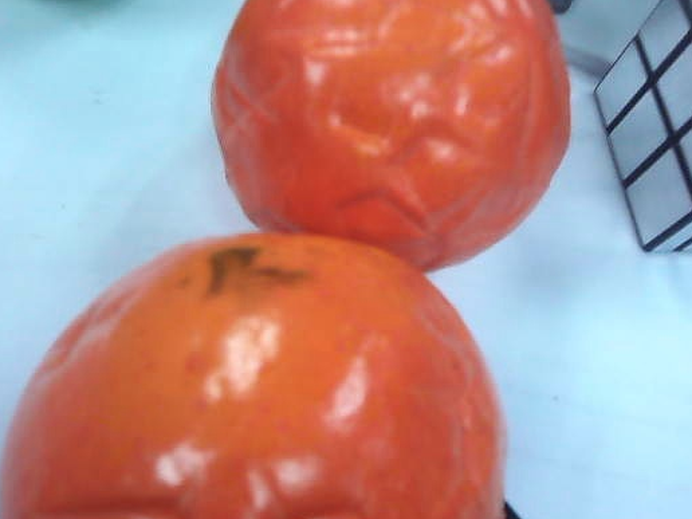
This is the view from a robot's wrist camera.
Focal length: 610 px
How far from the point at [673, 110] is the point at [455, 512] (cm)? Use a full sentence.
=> distance from the point at [455, 512] to the point at [673, 110] is roughly 13.3 centimetres
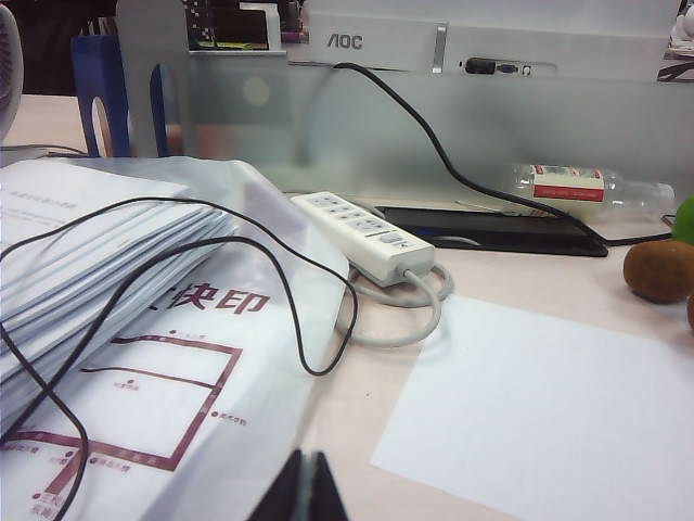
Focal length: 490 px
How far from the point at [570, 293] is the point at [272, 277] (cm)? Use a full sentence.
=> distance from the point at [272, 277] to the point at [570, 293] is roughly 28.0 centimetres
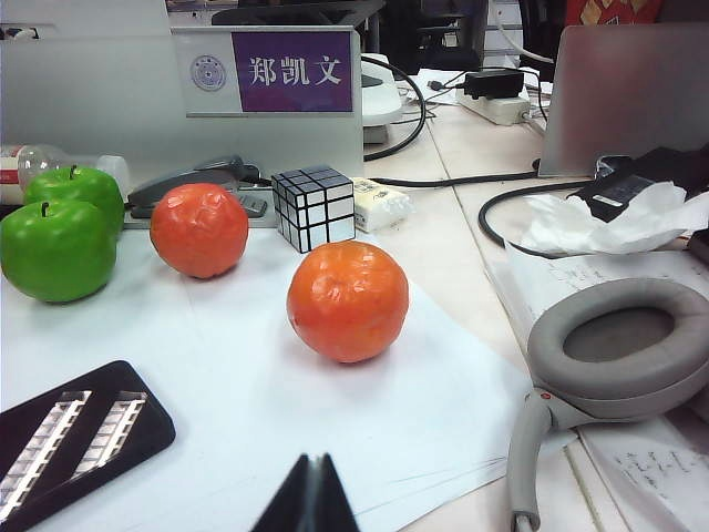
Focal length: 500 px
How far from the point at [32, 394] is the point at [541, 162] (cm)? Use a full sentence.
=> distance from the point at [541, 162] to the point at [32, 394] is roughly 53.5 centimetres
